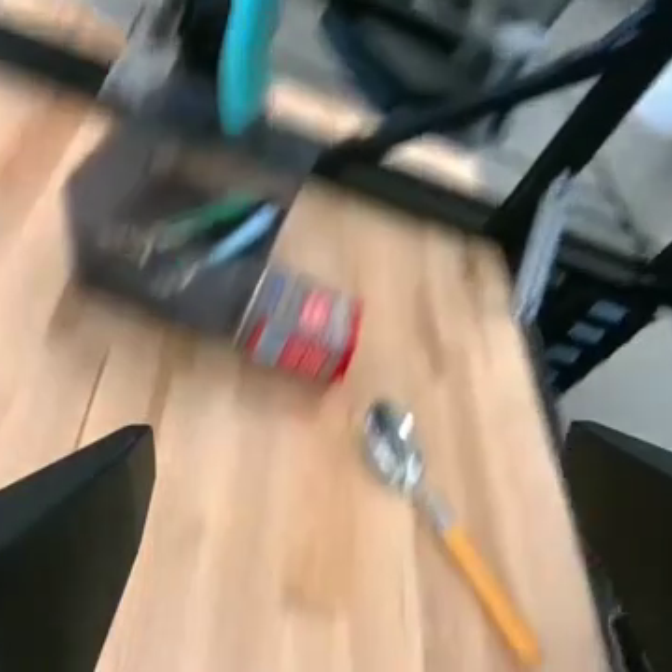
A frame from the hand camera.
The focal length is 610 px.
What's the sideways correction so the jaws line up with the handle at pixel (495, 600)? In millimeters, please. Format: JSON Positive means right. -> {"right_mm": 110}
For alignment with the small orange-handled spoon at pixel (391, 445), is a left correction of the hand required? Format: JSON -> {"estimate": false}
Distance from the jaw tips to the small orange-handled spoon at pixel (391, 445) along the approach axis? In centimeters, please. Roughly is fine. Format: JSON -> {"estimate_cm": 28}
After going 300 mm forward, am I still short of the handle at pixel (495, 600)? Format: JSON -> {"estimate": false}
